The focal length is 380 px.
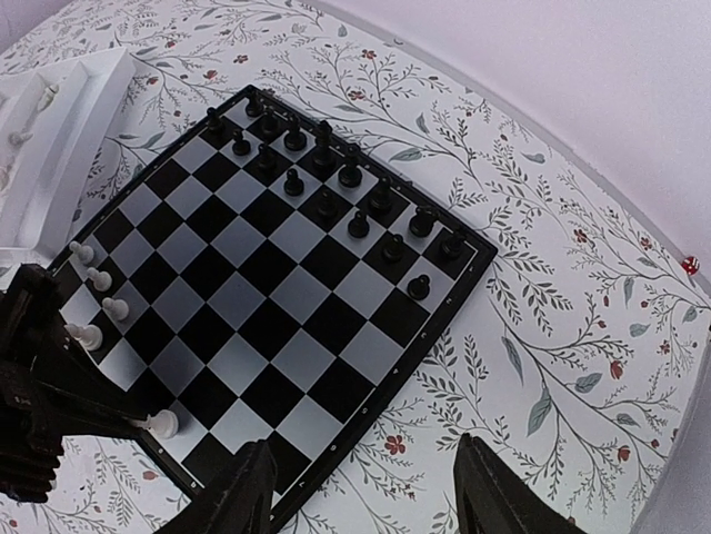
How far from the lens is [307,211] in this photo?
28.3 cm

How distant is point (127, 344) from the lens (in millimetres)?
235

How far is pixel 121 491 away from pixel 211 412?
0.349 feet

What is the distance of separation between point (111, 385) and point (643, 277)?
447 mm

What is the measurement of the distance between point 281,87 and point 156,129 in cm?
13.7

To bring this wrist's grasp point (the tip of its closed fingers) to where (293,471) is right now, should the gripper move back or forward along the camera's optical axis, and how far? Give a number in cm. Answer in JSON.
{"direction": "forward", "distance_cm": 12.0}

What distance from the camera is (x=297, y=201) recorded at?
0.29 metres

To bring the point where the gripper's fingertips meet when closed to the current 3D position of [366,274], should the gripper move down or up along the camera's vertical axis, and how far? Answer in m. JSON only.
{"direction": "up", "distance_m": 0.045}

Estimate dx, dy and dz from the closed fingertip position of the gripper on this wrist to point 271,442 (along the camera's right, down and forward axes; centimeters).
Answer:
(-5.6, 6.1, 12.6)

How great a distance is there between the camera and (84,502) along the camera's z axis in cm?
19.9

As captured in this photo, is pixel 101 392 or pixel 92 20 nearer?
pixel 101 392

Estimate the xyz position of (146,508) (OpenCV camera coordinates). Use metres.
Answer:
(-0.152, 0.177, 0.205)

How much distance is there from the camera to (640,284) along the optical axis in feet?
0.98

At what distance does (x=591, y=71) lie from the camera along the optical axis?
291mm

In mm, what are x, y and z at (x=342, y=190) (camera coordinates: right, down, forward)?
(-11, -57, 293)

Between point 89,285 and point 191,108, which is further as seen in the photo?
point 191,108

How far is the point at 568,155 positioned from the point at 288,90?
1.000 feet

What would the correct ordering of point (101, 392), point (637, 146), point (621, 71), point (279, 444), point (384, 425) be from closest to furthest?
point (101, 392) → point (279, 444) → point (384, 425) → point (621, 71) → point (637, 146)

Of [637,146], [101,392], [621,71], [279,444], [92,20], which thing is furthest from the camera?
[92,20]

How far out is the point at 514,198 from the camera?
0.32 meters

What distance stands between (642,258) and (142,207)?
1.543ft

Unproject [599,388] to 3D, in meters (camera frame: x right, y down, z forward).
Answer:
(0.201, 0.103, 0.258)

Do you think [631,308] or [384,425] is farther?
[631,308]

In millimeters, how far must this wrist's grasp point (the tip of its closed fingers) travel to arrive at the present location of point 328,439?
144

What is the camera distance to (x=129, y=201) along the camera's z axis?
28.0cm

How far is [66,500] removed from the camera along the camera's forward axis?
0.20 m

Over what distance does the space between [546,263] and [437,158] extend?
0.14 metres
